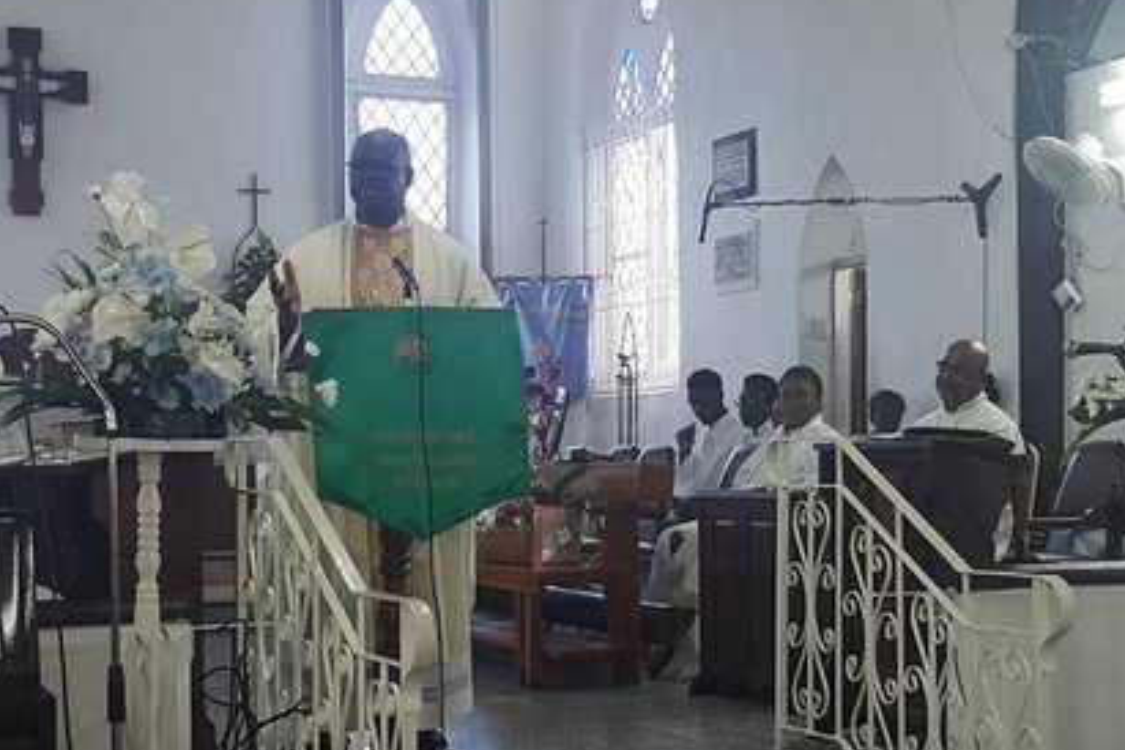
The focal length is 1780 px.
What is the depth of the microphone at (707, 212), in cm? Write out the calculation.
Edges: (716, 182), (701, 244)
True size across the line of sight ≈ 37.6 cm
Size in pixels = √((716 − 701)² + (244 − 182)²) = 64 px
Depth = focal length × true size ÷ size in pixels = 1780 × 37.6 ÷ 64 = 1045.8 cm
